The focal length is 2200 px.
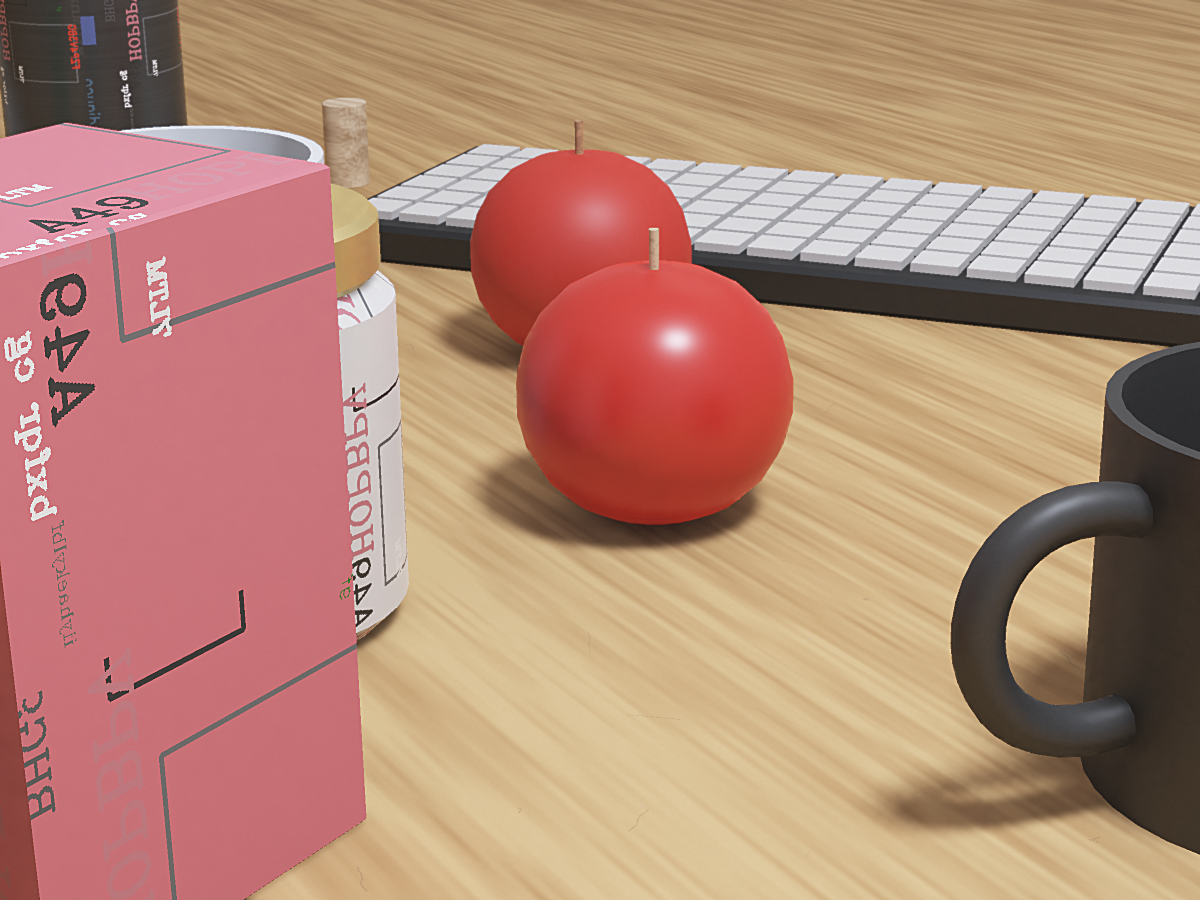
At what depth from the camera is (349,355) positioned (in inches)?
18.50

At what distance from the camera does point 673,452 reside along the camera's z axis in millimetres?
529

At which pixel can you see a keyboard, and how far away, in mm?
(878,244), 749 mm

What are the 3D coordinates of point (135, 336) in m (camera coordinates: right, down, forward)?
(-0.074, -0.018, 0.349)

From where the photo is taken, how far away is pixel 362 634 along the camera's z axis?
497 millimetres

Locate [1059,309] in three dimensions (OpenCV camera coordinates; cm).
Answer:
(14.6, -4.5, 70.2)

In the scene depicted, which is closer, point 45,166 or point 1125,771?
point 45,166

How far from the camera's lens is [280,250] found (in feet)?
1.225

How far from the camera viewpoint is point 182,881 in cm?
38.3

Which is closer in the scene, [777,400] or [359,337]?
[359,337]

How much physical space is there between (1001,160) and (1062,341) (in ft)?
0.822

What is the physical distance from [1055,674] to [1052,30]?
81.0 cm

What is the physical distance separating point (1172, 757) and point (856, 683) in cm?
8.6

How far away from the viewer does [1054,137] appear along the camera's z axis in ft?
3.196

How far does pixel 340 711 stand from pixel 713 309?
16.7 centimetres

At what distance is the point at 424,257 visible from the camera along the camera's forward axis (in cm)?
78.7

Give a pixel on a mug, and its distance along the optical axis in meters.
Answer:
[1127, 611], 0.412 meters

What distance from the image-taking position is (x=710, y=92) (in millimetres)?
1076

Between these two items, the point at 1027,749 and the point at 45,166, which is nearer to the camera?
the point at 45,166
